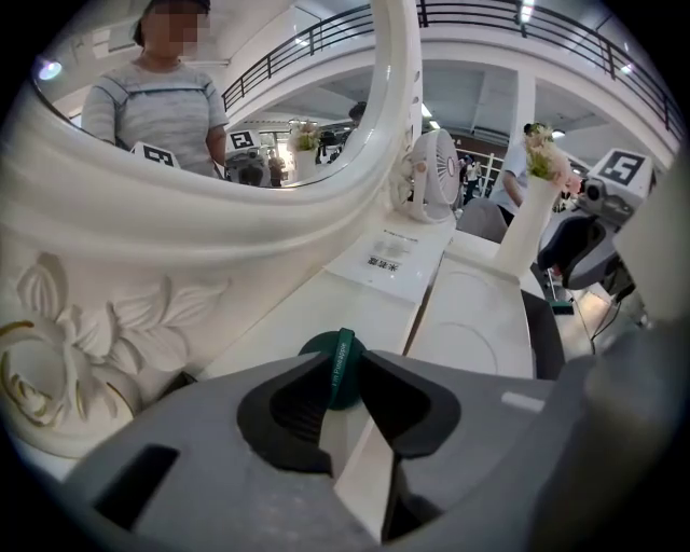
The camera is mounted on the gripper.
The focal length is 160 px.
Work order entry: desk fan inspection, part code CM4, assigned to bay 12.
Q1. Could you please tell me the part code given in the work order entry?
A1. The part code is CM4.

Q2. distance from point (287, 252) to point (369, 204)? I need it in centimetres. Format: JSON
A2. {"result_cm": 14.6}

Q3. Taking 6 centimeters as the threshold, is point (285, 328) beyond it from the camera? Format: JSON
A3. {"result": true}

Q4. From the camera, how far is the dark green round compact at (349, 370)? I need it in centimetres. Format: JSON
A4. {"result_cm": 10.8}

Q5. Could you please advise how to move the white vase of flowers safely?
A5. Keep it upright and move slowly.

Q6. What is the distance between the camera and point (369, 204)? I need it in centimetres. Format: JSON
A6. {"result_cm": 21.9}

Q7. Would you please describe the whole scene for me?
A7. The view shows a white dressing table with an ornate mirror, a small white fan and a white vase of flowers. A person in a light patterned top is reflected in the mirror, and a dark green round item is at the gripper's jaws. Behind is a large indoor space with a railed upper level and other people.

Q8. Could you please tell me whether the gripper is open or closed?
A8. Partly open, around an item.

